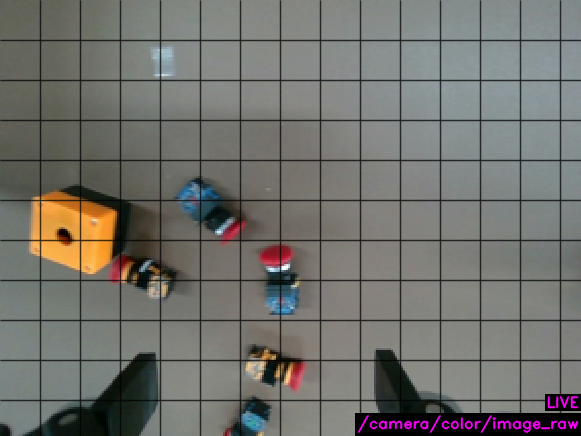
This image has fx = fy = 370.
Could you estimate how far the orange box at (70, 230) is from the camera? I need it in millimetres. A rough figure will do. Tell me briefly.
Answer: About 404mm from the camera.
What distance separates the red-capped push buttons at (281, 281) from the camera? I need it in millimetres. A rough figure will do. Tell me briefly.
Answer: It's roughly 434mm from the lens.
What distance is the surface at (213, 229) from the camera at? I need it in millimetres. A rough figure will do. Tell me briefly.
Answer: Around 416mm.
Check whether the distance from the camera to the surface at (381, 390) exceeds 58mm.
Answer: yes
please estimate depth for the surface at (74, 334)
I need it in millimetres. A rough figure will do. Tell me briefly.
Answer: That's 533mm.
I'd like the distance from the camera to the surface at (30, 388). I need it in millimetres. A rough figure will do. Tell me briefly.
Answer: Looks like 580mm.
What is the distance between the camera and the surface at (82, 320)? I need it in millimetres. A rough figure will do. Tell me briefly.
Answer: Maybe 523mm.
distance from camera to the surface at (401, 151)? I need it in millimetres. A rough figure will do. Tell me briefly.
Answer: 389mm or so.
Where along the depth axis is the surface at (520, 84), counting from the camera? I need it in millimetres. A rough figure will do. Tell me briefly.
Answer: Approximately 353mm.
